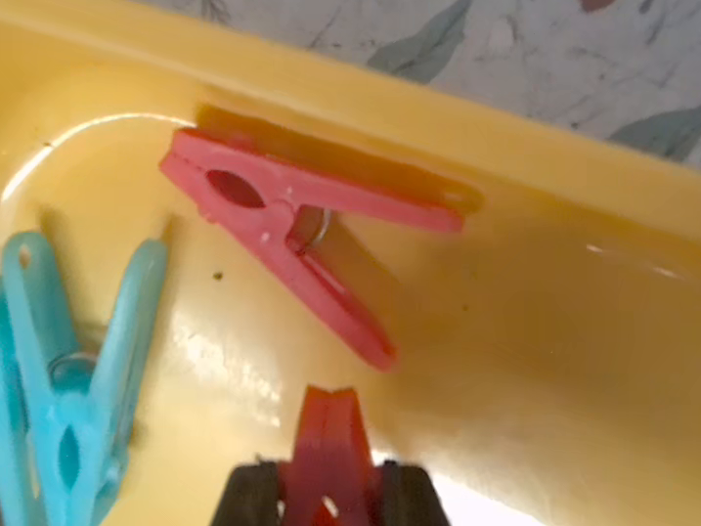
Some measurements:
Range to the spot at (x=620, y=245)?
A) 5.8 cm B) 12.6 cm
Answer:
B
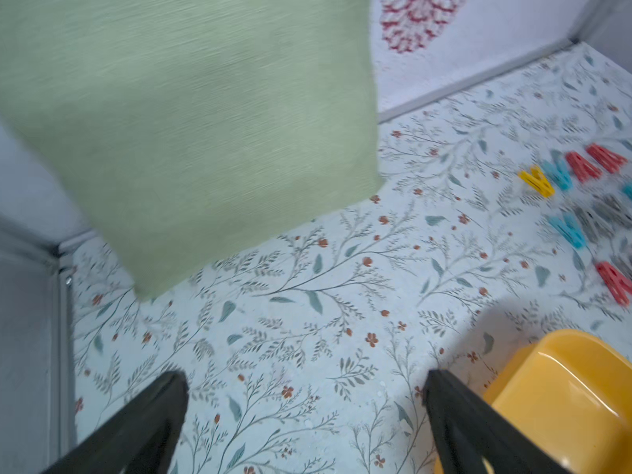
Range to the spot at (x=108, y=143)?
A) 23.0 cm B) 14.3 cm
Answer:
A
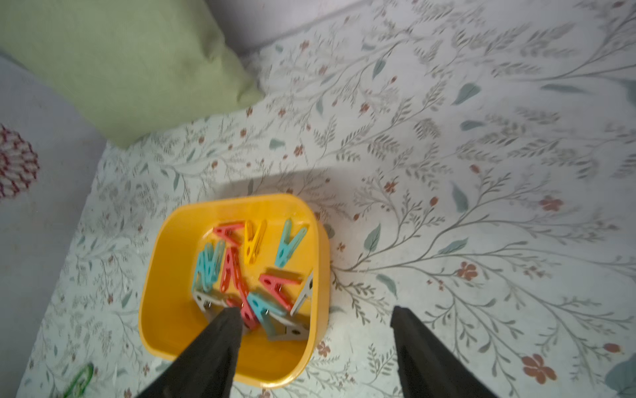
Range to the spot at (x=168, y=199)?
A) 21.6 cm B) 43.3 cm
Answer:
B
